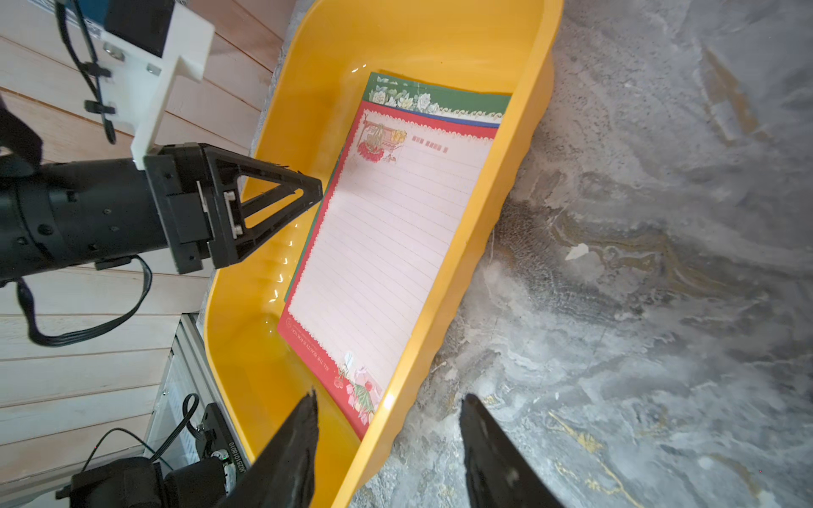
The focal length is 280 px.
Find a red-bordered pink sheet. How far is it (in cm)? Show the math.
Location: (387, 246)
Opposite edges: (325, 387), (440, 87)
Size in the image = sqrt((440 - 325)^2 + (387 - 87)^2) = 321 px
Real size ≈ 27.1 cm
Depth = focal length * real size / size in the image = 280 * 27.1 / 321 = 23.6 cm
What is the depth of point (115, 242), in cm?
16.3
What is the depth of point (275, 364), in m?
0.297
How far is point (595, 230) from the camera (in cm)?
16.2
